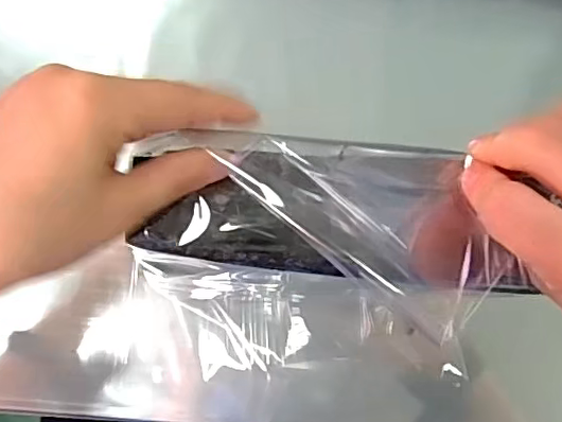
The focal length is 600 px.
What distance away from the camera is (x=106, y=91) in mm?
202

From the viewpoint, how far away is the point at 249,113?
0.858 feet

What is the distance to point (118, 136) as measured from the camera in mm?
208

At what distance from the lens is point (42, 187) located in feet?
0.638

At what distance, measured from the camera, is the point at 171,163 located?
23.5 cm

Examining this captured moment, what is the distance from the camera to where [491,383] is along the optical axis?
0.622 metres

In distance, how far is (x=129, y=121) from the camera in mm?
209

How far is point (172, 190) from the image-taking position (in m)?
0.236
